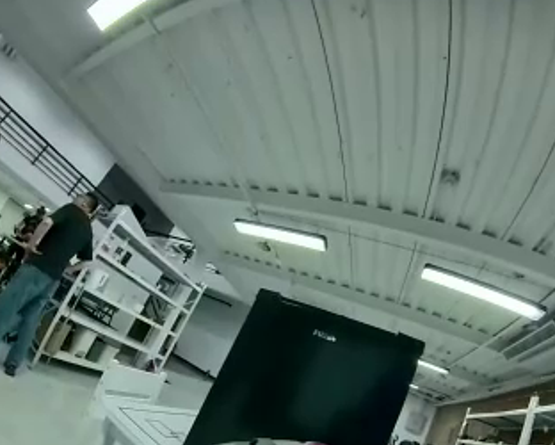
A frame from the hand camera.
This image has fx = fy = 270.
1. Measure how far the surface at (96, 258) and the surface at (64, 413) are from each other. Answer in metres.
1.736 m.
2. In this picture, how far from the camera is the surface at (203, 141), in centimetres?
292.5 cm.
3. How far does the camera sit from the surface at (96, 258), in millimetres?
2672 mm.
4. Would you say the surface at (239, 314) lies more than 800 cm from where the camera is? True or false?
False.
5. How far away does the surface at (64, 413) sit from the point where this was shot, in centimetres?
135.5 cm.
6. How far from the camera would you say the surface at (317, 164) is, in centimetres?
255.6 cm.
